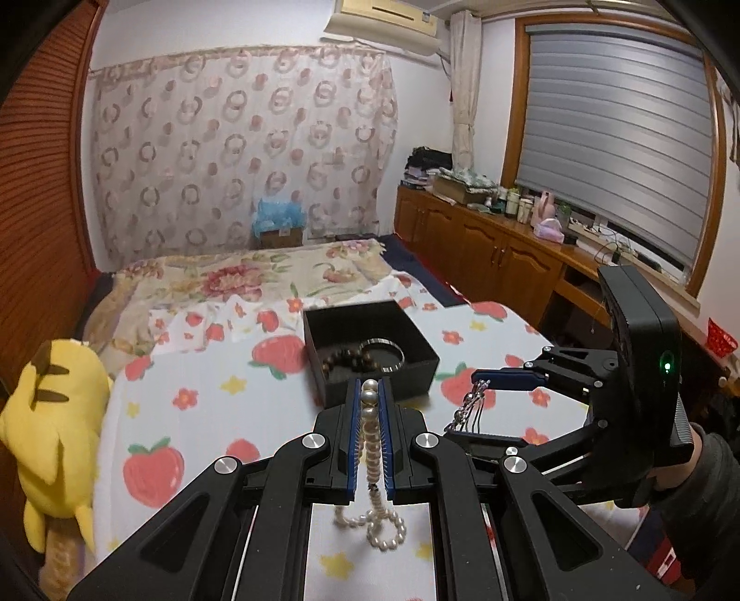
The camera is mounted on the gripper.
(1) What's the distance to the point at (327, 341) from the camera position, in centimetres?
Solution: 37.5 cm from the camera.
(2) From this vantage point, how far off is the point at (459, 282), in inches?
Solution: Close to 71.3 in.
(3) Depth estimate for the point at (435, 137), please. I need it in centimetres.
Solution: About 203.3 cm.
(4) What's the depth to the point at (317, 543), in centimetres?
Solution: Estimated at 17.4 cm.
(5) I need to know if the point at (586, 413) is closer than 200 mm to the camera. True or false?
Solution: False.
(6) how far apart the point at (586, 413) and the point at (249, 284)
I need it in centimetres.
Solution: Looks like 112.7 cm.
